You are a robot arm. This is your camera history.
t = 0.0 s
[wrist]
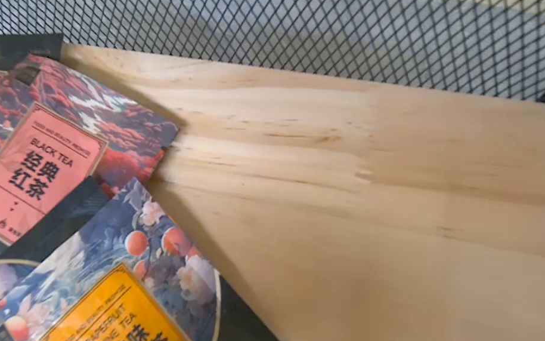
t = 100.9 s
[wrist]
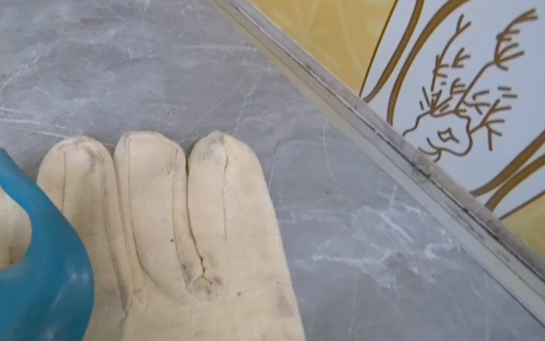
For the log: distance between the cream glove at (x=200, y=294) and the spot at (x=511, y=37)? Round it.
approx 22cm
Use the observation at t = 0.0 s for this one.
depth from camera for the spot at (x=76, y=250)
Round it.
Depth: 13cm.
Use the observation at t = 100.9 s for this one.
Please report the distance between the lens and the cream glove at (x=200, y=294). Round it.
Roughly 15cm from the viewpoint.
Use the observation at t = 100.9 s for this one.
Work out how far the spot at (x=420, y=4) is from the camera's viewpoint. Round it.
Depth: 28cm.
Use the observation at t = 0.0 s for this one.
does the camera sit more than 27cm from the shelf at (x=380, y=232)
nope
